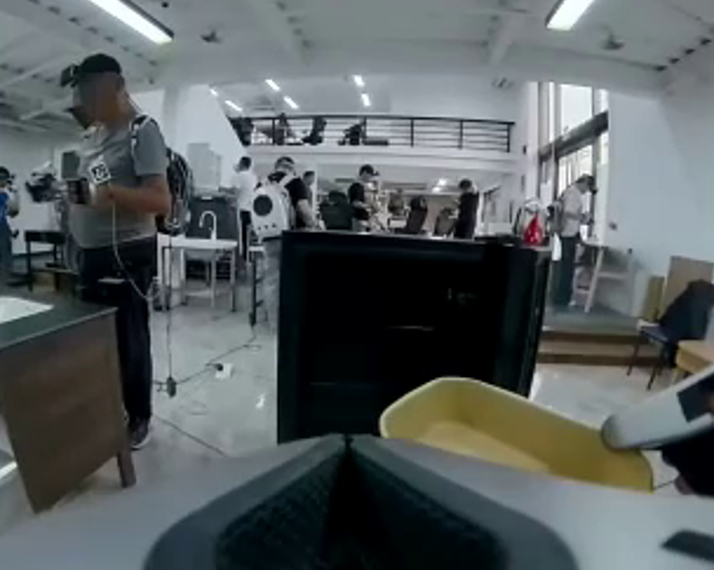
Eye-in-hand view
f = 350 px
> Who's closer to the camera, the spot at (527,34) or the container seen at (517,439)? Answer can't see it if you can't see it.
The container seen at (517,439).
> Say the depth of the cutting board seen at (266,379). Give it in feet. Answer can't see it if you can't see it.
can't see it
